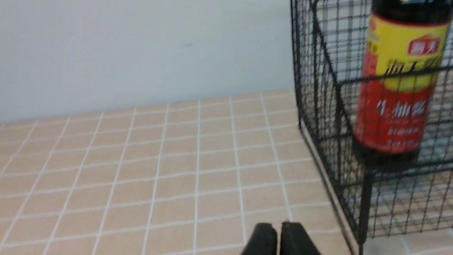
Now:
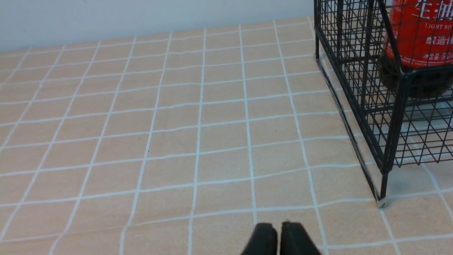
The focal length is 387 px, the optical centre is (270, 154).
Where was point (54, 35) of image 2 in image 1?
[60, 107]
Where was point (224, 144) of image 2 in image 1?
[220, 211]
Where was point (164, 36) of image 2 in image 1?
[162, 107]
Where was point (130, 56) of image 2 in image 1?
[131, 127]
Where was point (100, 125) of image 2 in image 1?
[106, 195]
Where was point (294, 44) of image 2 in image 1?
[280, 115]
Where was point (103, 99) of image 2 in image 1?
[108, 169]
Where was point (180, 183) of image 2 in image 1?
[181, 250]
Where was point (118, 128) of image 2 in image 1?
[123, 197]
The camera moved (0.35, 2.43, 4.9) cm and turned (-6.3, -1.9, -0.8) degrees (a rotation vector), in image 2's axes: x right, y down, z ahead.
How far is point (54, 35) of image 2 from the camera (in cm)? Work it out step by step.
Same point in image 1: (60, 107)
Lens distortion: small
Corrected for the turn = (60, 107) rotated by (6.3, 1.9, 0.8) degrees = (73, 61)
Shift in y = 61 - 35 = 26 px
Pixels from centre = 61 - 154 = -93 px
Depth = (focal length · move down - pixels from centre · move ahead) / shift = (387 · 2.43 - (-93) · 4.9) / 26 = (940.41 - (-455.7)) / 26 = 1396.11 / 26 = 53.7 cm
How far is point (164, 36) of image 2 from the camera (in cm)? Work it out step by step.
Same point in image 1: (162, 107)
Lens distortion: small
Corrected for the turn = (162, 107) rotated by (6.3, 1.9, 0.8) degrees = (175, 62)
Shift in y = 62 - 36 = 26 px
Pixels from centre = 62 - 154 = -92 px
Depth = (focal length · move down - pixels from centre · move ahead) / shift = (387 · 2.43 - (-92) · 4.9) / 26 = (940.41 - (-450.8)) / 26 = 1391.21 / 26 = 53.5 cm
